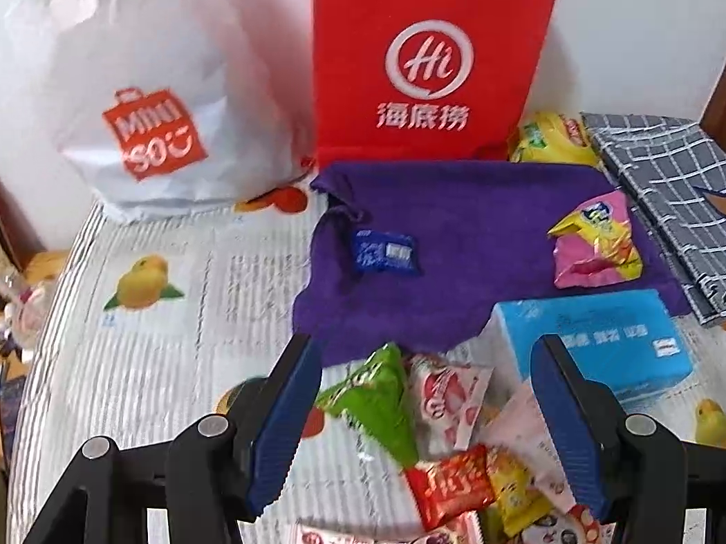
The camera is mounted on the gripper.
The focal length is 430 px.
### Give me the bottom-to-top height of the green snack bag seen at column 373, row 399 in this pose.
It's 2.2 inches tall.

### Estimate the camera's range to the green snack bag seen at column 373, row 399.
9.4 inches, roughly.

